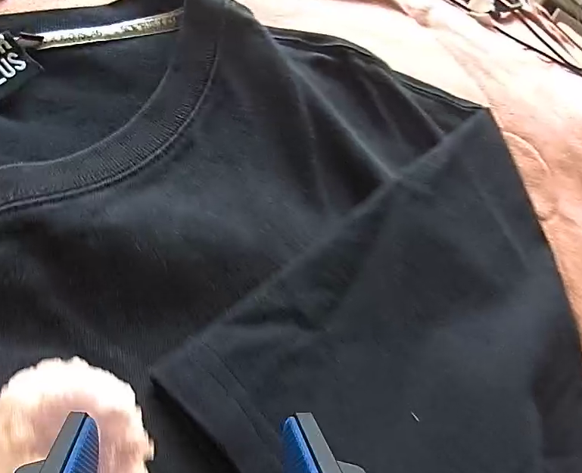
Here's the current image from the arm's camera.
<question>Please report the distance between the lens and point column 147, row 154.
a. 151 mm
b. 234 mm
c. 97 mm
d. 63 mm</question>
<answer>a</answer>
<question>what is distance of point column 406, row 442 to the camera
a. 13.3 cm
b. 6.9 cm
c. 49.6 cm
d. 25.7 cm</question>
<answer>a</answer>
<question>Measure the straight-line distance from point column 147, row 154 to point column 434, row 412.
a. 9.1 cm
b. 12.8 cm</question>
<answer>b</answer>
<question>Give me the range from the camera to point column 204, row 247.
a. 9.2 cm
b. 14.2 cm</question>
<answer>b</answer>
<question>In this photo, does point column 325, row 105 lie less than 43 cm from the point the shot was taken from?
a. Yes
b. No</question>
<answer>a</answer>
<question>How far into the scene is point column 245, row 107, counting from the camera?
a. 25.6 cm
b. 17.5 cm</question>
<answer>b</answer>
